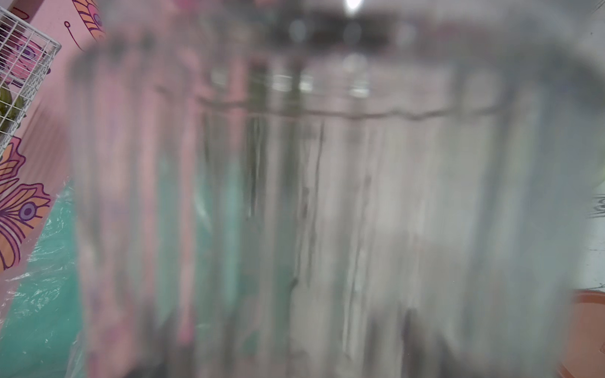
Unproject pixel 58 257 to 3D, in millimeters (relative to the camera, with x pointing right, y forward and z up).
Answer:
(-285, 285, -75)

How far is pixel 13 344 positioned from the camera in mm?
238

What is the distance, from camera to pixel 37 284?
266 millimetres

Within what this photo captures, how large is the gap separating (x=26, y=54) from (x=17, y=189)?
19.9 cm

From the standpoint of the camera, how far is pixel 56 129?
405 millimetres

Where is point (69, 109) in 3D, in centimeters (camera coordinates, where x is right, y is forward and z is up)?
(-41.0, 41.9, 13.0)

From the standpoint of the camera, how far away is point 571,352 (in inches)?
8.73

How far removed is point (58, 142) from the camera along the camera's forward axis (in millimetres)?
407

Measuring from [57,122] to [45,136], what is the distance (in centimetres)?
2.9

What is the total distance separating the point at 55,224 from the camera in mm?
291

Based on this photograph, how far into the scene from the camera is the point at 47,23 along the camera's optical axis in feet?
1.312

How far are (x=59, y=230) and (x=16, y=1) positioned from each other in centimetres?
35.7

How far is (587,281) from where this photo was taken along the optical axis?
0.239 m

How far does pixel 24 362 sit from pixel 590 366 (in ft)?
1.606

